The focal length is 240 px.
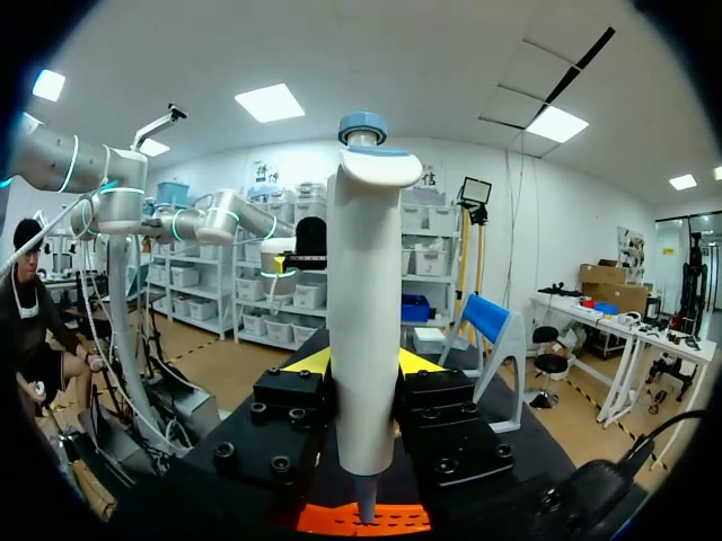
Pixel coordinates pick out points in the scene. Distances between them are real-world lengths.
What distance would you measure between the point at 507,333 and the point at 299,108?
2612mm

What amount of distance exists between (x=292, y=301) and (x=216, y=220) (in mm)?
1847

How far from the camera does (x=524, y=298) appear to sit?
2.491 m

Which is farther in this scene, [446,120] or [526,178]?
[526,178]

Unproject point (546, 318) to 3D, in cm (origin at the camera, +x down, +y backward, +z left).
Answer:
(71.0, -234.5, -231.4)

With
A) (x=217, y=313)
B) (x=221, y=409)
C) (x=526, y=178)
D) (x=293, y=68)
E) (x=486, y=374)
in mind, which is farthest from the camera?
(x=217, y=313)

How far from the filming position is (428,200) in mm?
2616

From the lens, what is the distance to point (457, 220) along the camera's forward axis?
7.045 ft

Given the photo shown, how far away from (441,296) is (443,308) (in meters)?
0.135

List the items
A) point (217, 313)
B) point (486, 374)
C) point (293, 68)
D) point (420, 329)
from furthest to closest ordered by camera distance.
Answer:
point (217, 313) > point (293, 68) > point (420, 329) > point (486, 374)

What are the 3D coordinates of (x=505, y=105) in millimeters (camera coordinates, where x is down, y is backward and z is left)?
(-1515, -1616, -1345)

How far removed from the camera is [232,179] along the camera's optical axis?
294.1 centimetres

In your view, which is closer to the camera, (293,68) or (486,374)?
(486,374)

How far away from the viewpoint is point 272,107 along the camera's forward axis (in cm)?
197.6

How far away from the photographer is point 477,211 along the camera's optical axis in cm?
209.5

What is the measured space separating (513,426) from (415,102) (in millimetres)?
2494

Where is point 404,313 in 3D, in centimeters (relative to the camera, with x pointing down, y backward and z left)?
(45.5, -208.2, -34.5)

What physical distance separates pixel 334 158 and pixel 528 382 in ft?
10.966

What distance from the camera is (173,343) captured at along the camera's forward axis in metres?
1.947

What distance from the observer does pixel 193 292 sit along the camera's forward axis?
248.2 cm

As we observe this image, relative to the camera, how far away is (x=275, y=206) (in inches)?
90.73

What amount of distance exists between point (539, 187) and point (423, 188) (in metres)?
1.666

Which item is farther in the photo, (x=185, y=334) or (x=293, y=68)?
(x=185, y=334)
